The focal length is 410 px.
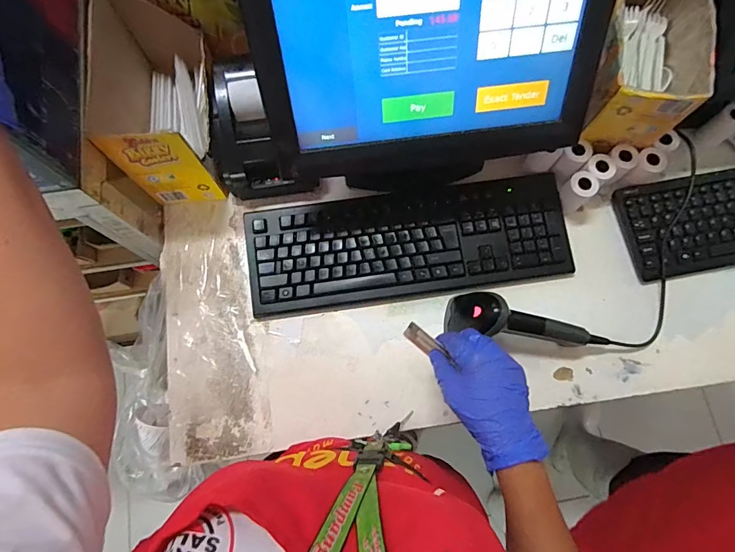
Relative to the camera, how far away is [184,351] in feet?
1.803

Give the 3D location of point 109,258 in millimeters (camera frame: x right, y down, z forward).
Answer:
(-581, -39, 924)

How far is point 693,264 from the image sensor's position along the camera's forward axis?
0.568 meters

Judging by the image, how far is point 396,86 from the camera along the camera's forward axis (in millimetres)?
442

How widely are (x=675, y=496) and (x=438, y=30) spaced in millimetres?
804

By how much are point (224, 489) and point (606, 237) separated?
0.578 meters

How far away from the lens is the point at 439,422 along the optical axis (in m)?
0.528

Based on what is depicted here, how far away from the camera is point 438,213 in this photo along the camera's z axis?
0.578 meters

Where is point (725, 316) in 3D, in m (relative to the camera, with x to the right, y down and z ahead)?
(0.500, 0.058, 0.557)

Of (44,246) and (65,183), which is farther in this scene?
(65,183)

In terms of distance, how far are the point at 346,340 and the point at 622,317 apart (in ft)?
1.270

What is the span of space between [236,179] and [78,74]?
0.199 meters

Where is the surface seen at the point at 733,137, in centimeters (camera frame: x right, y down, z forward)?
(56.5, -21.3, 62.8)

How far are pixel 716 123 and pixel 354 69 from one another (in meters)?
0.563

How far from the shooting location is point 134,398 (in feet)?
2.182

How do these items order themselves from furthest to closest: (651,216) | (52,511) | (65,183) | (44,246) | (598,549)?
(598,549) > (651,216) > (65,183) > (44,246) > (52,511)

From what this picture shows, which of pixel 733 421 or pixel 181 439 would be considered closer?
pixel 181 439

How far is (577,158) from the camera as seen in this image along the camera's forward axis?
0.571 m

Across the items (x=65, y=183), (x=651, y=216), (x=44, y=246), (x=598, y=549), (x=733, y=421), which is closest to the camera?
(x=44, y=246)

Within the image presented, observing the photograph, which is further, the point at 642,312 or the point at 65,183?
the point at 642,312

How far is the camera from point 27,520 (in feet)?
0.714

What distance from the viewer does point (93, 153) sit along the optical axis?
464 millimetres

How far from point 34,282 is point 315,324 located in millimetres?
317
